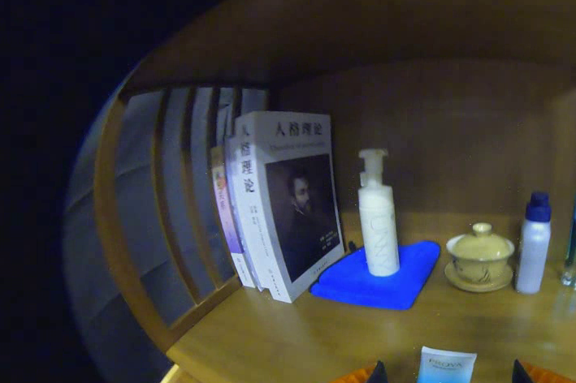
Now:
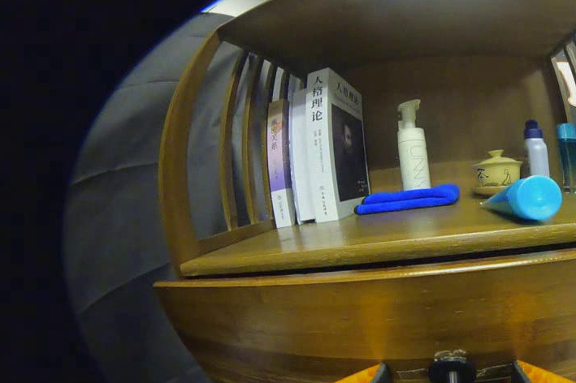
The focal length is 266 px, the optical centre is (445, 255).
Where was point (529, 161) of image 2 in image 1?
[521, 253]
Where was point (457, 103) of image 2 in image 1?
[453, 134]
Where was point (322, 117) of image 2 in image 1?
[255, 188]
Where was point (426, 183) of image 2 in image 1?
[391, 261]
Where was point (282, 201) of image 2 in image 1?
[241, 264]
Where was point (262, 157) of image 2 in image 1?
[214, 214]
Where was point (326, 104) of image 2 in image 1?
[257, 168]
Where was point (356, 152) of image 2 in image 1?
[317, 205]
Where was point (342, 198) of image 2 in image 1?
[295, 275]
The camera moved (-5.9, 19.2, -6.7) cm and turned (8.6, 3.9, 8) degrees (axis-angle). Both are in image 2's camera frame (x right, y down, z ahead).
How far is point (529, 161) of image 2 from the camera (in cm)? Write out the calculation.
Same point in image 1: (521, 253)
Lens distortion: too large to triangulate
Estimated depth ≈ 36.7 cm
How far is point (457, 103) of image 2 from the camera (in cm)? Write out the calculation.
Same point in image 1: (453, 134)
Lens distortion: too large to triangulate
Estimated depth ≈ 42.9 cm
